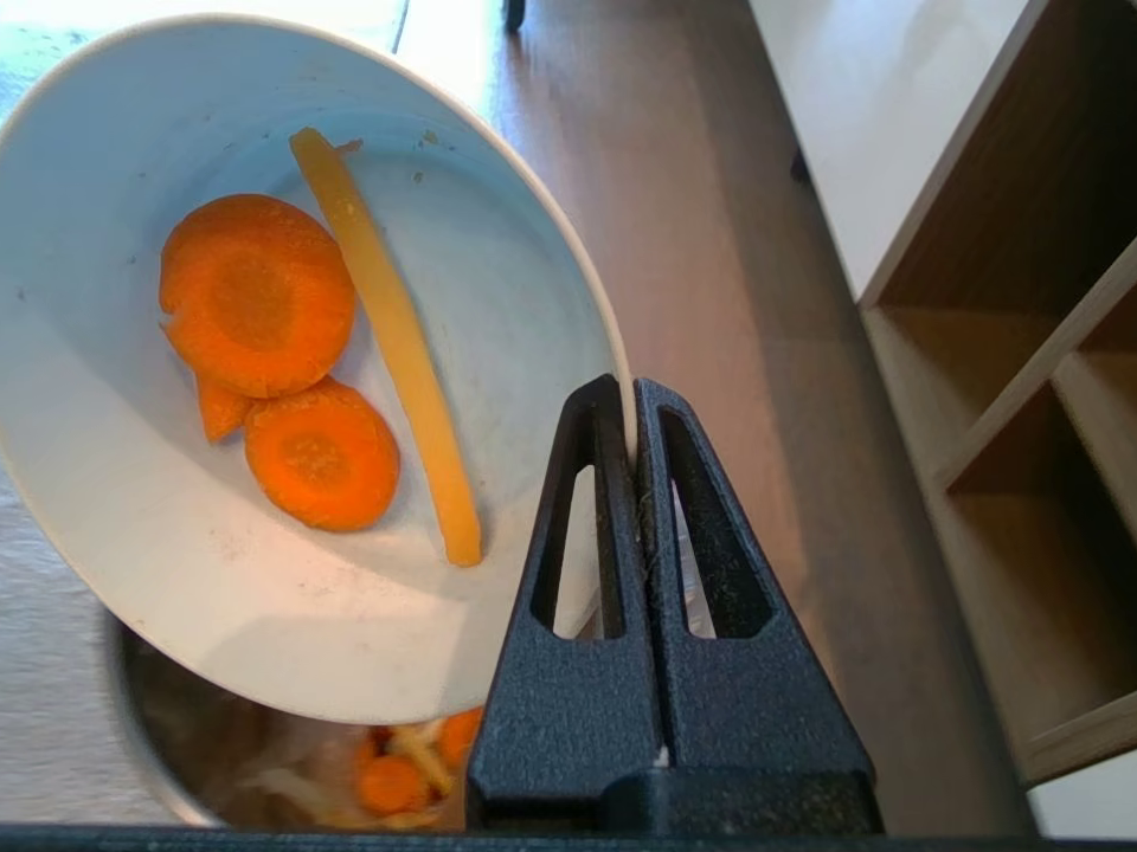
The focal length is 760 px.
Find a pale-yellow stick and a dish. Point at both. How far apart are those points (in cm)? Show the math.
Pale-yellow stick: pixel (390, 343), depth ≈ 16.4 cm
Dish: pixel (160, 567), depth ≈ 16.2 cm
Offset in the image plane ≈ 6.9 cm
Depth offset = 16.4 - 16.2 = 0.2 cm
Straight-line distance = √(offset in the image plane² + depth offset²) = √(6.9² + 0.2²) = 6.9 cm
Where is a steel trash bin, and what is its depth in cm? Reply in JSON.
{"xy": [148, 759], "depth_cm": 23.4}
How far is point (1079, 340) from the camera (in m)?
0.404
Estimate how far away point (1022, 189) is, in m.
0.534
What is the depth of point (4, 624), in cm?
52.1
